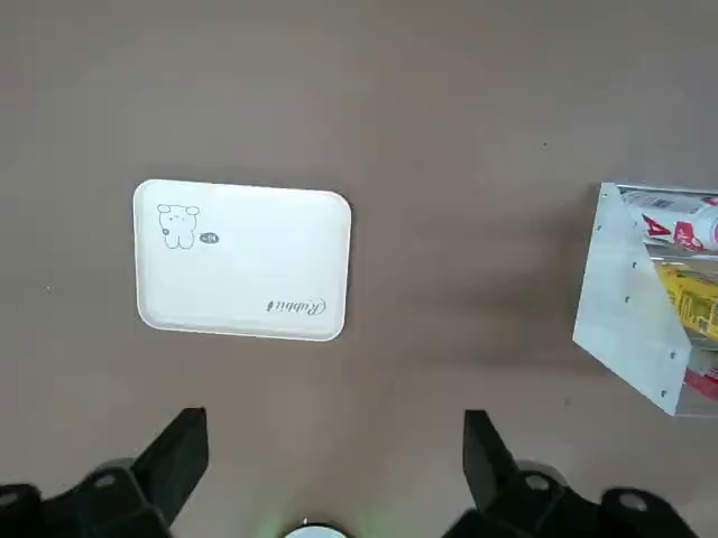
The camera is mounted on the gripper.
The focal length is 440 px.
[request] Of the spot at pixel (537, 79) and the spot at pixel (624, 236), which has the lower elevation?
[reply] spot at pixel (537, 79)
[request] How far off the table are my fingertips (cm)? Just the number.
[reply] 47.9
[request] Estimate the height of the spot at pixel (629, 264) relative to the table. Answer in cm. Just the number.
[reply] 9.3
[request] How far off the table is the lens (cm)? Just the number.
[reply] 62.0
